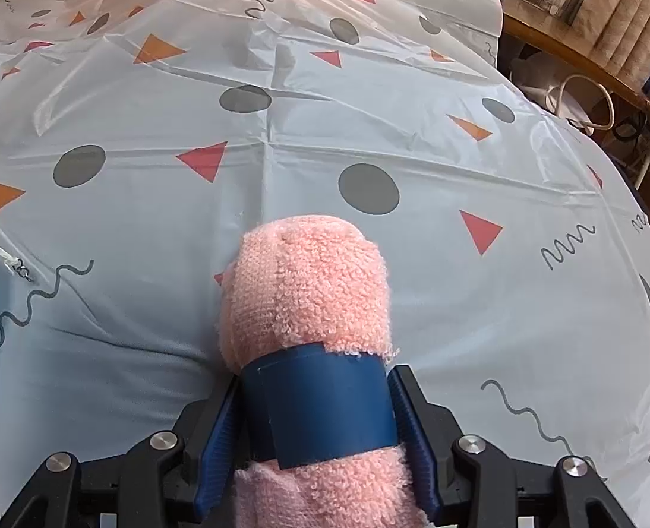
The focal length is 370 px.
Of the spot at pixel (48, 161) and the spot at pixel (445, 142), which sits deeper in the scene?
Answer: The spot at pixel (445, 142).
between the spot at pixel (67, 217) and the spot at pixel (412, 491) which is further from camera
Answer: The spot at pixel (67, 217).
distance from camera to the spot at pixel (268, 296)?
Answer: 9.9cm.
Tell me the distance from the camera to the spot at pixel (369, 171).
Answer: 18.2cm.
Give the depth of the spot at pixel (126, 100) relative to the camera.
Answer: 18.1cm.
